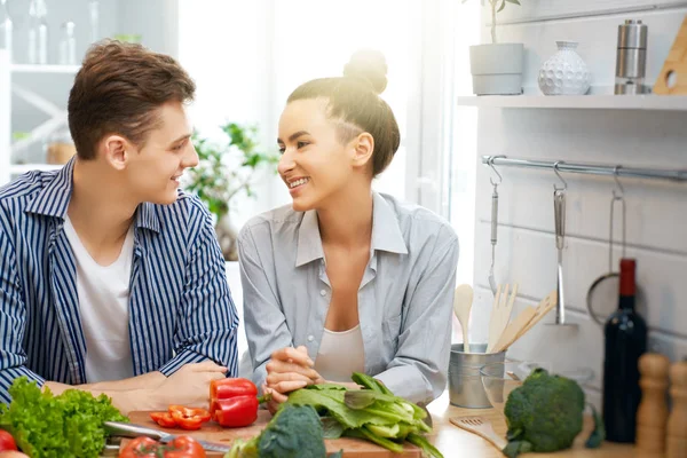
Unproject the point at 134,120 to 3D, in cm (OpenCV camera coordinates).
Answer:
(-46, -24, 221)

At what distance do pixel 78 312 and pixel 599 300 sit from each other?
3.88 ft

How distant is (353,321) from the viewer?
2.40 metres

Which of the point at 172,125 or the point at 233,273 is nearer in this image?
the point at 172,125

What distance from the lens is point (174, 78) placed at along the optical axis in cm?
225

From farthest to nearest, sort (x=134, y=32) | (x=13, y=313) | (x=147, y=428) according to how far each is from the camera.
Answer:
(x=134, y=32) > (x=13, y=313) > (x=147, y=428)

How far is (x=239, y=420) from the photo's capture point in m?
1.94

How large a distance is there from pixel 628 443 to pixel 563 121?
31.9 inches

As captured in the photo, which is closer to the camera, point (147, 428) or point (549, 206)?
point (147, 428)

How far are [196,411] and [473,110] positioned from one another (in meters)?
1.41

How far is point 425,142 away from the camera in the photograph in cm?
330

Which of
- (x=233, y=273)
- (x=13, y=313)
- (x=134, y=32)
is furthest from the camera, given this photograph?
(x=134, y=32)

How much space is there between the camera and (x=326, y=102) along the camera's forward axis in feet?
7.57

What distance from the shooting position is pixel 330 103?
2.31m

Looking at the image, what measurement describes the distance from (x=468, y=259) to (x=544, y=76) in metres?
0.87

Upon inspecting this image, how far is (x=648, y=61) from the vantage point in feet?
6.42

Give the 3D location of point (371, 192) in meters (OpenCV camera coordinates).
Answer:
(0.07, -0.09, 2.46)

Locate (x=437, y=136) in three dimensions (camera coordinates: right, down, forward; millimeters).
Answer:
(307, -300, 3242)

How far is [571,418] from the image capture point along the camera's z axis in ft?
5.71

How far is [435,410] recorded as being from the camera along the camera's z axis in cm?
228

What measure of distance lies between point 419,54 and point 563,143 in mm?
1175

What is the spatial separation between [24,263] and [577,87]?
4.22 feet
